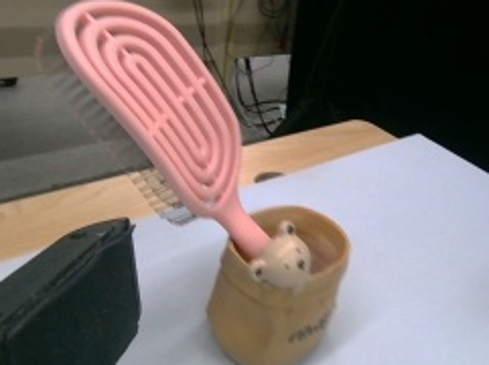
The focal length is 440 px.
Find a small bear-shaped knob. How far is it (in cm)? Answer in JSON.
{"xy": [283, 258], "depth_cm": 22.0}
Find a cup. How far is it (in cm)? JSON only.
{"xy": [276, 297], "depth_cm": 23.8}
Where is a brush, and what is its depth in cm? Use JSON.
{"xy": [159, 118], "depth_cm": 20.3}
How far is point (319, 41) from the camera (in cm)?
145.0
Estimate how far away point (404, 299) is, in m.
0.356
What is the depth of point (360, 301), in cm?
34.5
